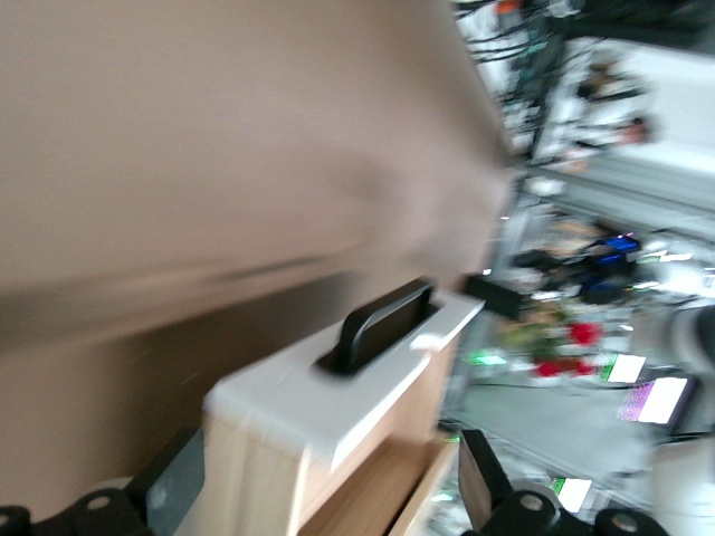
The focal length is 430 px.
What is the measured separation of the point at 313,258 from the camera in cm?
49.0

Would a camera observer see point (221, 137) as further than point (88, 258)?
Yes

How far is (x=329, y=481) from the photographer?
418mm

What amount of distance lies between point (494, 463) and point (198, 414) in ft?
1.150

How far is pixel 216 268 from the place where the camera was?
359 mm

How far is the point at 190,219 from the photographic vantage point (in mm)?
317

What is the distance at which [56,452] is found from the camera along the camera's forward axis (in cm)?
28.6

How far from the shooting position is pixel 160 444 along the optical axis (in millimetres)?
374

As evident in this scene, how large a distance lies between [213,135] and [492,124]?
2.593 ft

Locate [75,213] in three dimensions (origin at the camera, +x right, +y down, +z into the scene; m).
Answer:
(-0.162, -0.034, 0.243)

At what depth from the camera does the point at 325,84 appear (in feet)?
1.310

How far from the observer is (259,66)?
0.323 meters

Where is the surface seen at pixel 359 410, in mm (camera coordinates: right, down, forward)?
(-1, 77, 242)

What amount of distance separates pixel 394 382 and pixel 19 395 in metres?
0.223

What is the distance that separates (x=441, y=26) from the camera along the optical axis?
1.854ft

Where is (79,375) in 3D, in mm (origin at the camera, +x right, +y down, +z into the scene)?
(-184, 67, 281)

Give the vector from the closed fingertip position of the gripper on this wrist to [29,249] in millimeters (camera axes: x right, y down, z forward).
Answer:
(-166, -75, 64)

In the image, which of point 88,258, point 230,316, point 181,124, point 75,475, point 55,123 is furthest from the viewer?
point 230,316

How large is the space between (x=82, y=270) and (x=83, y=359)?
0.063m

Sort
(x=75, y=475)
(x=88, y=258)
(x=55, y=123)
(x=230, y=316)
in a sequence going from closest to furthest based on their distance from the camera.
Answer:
(x=55, y=123) < (x=88, y=258) < (x=75, y=475) < (x=230, y=316)

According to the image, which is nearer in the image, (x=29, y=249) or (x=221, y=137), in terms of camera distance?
(x=29, y=249)

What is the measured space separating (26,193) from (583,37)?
1.080m

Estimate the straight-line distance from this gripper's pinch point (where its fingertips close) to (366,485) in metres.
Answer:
0.325

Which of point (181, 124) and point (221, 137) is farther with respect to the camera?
point (221, 137)

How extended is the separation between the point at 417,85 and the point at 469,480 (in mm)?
532

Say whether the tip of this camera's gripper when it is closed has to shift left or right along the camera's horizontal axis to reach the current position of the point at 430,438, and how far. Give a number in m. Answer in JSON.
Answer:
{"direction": "right", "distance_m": 0.097}

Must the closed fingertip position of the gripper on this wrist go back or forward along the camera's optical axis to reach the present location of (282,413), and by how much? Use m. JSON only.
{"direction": "forward", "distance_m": 0.065}
